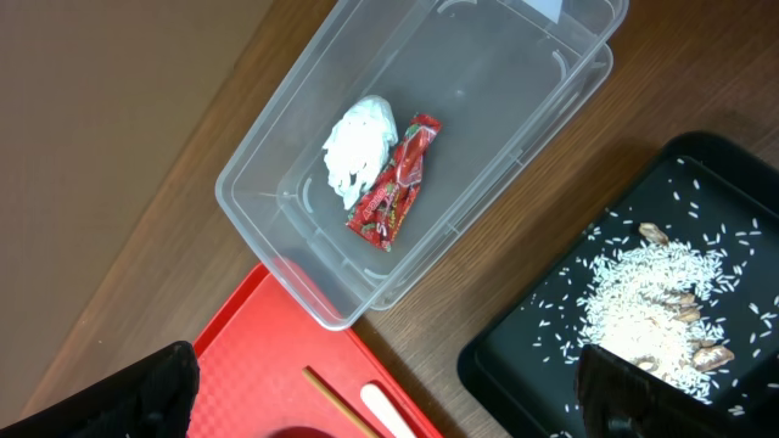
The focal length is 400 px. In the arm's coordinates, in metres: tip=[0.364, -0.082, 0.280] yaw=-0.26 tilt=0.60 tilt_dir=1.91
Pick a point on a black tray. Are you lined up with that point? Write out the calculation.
Black tray: at (520, 385)
Spot straight below the gripper: (500, 273)
Gap right in the image: about 0.016 m
Gap up in the image: about -0.100 m
Image right, in the arm's axes = (cos(yaw), sin(yaw)) = (cos(-0.26), sin(-0.26)) = (0.966, -0.257)
Image up, in the arm's axes = (-sin(yaw), cos(yaw)) = (0.257, 0.966)
Move = gap right * image right + gap up * image up = 0.016 * (0.966, -0.257) + (-0.100) * (0.257, 0.966) = (-0.010, -0.101) m
New position = tip + move = (0.364, -0.082) + (-0.010, -0.101) = (0.354, -0.183) m
Distance to move = sqrt((-0.010)^2 + (-0.101)^2) = 0.101 m
Lined up (within 0.02 m)? 0.101 >= 0.02, so no
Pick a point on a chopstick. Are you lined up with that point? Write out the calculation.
Chopstick: at (309, 375)
Spot straight below the gripper: (500, 273)
Gap right in the image: about -0.202 m
Gap up in the image: about -0.119 m
Image right, in the arm's axes = (cos(yaw), sin(yaw)) = (cos(-0.26), sin(-0.26)) = (0.966, -0.257)
Image up, in the arm's axes = (-sin(yaw), cos(yaw)) = (0.257, 0.966)
Move = gap right * image right + gap up * image up = -0.202 * (0.966, -0.257) + (-0.119) * (0.257, 0.966) = (-0.226, -0.063) m
New position = tip + move = (0.364, -0.082) + (-0.226, -0.063) = (0.138, -0.145) m
Distance to move = sqrt((-0.226)^2 + (-0.063)^2) = 0.235 m
Lined up (within 0.02 m)? 0.235 >= 0.02, so no
